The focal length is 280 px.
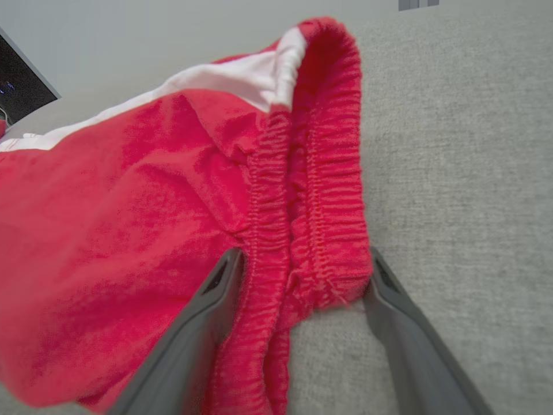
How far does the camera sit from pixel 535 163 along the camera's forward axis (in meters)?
0.093

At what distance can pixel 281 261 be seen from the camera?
0.311ft

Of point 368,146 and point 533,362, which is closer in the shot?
point 533,362

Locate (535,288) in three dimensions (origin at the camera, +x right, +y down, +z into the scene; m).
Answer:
(0.071, 0.022, 0.070)

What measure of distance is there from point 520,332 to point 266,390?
0.070m

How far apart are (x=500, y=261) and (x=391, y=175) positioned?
0.049 meters

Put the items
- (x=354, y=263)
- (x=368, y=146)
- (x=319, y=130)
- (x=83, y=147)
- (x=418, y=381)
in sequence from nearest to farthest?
(x=418, y=381) < (x=354, y=263) < (x=319, y=130) < (x=368, y=146) < (x=83, y=147)

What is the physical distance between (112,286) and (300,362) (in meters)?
0.070

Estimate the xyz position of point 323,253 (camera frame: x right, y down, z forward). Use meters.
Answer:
(0.015, 0.015, 0.091)

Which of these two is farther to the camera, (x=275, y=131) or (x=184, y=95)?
(x=184, y=95)

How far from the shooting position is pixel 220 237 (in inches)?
4.15

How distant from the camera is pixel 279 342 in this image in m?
0.086

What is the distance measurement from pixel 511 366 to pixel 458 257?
0.103 ft

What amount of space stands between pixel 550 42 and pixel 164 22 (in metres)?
0.703

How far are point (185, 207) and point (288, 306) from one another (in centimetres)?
5.8

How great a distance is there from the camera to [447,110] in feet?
0.416

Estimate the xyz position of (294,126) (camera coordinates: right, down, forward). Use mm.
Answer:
(7, -31, 110)

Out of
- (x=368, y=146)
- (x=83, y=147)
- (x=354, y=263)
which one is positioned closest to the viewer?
(x=354, y=263)

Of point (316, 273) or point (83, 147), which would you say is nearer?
point (316, 273)

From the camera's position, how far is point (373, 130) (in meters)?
0.133

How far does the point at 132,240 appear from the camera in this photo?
115 mm

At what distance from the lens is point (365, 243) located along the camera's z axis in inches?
3.47

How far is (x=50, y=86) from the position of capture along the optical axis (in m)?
0.891
